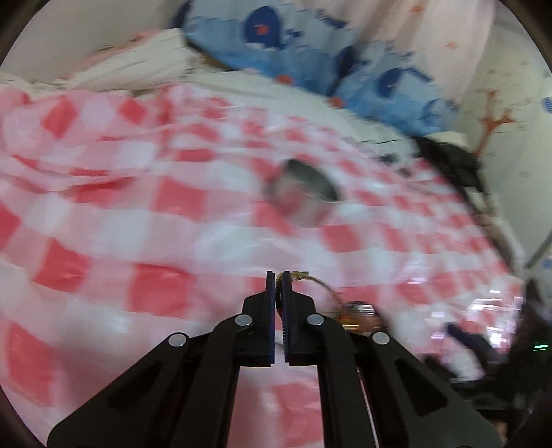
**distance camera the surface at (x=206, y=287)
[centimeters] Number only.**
17.2

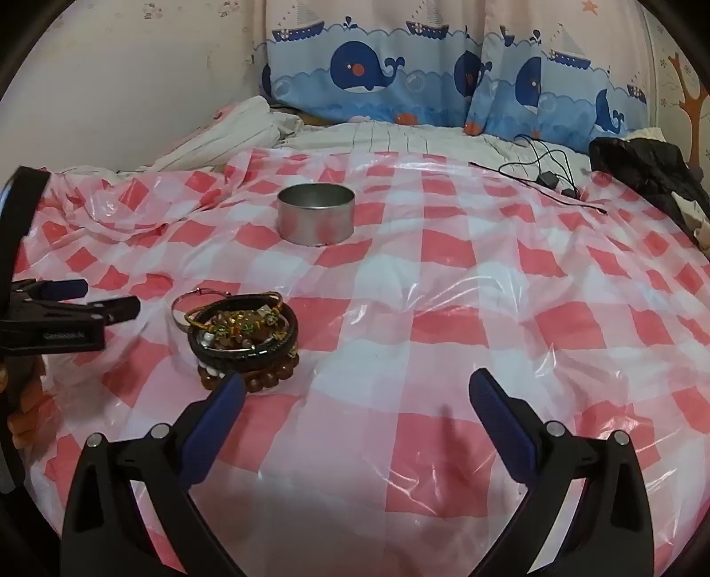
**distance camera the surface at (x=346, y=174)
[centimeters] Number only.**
55.2

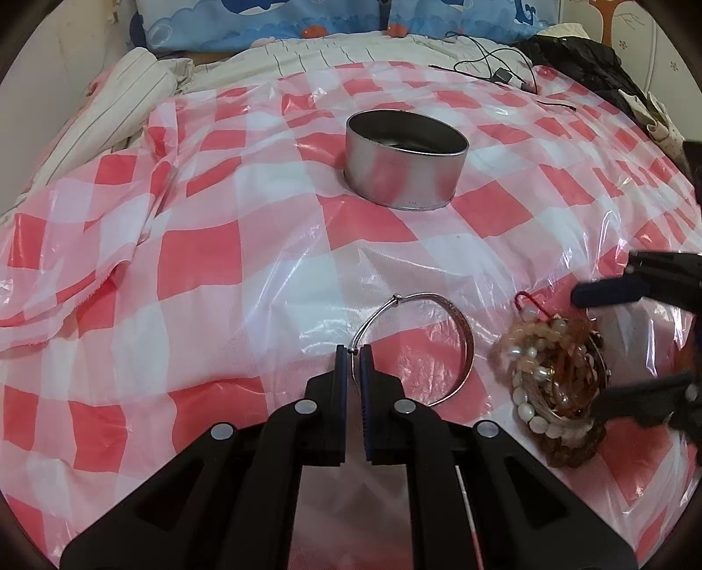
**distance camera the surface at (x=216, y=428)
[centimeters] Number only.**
6.7

